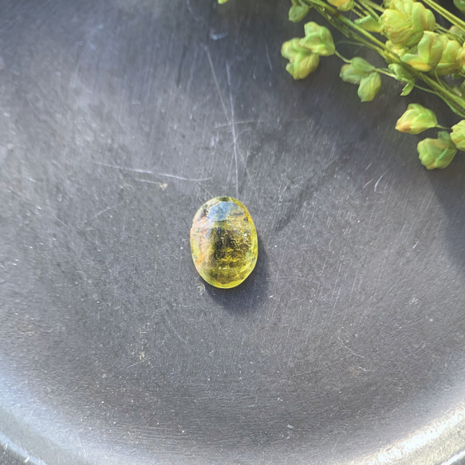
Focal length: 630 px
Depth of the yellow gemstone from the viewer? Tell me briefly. The yellow gemstone appears at a camera distance of 7.3 centimeters.
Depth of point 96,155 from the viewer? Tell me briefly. Point 96,155 appears at a camera distance of 7.4 centimeters.
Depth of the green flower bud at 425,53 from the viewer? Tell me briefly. The green flower bud at 425,53 appears at a camera distance of 6.4 centimeters.
